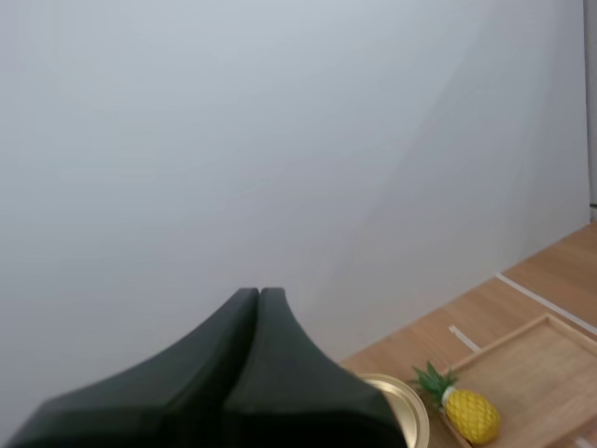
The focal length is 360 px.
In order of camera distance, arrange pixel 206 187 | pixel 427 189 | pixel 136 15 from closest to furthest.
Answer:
pixel 136 15 < pixel 206 187 < pixel 427 189

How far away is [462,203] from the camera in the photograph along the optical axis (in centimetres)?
67.5

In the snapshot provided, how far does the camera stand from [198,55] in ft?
1.521

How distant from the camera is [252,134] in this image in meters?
0.517

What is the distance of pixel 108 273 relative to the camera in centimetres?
52.1

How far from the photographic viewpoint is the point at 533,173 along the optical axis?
706mm

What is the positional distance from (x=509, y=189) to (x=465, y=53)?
0.914 feet

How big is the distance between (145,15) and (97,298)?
15.34 inches

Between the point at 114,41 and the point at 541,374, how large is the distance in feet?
2.448

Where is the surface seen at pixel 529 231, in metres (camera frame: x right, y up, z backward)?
(0.469, -0.017, -0.752)

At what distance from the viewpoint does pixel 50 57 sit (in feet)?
1.377

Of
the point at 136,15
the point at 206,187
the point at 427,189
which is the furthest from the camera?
the point at 427,189

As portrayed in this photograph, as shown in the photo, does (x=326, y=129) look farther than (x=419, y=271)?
No

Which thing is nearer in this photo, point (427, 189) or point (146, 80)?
point (146, 80)

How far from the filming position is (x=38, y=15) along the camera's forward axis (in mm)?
404

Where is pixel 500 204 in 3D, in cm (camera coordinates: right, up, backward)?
(38.2, 3.5, -70.5)

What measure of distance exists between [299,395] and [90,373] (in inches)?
25.41

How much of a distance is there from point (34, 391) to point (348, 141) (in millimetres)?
614

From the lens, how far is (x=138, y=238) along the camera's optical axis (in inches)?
20.35

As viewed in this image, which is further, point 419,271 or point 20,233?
point 419,271

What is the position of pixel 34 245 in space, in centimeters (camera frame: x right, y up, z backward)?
(-36.0, -3.1, -47.8)

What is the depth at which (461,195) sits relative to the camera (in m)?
0.670

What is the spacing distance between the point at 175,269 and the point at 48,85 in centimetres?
28.7
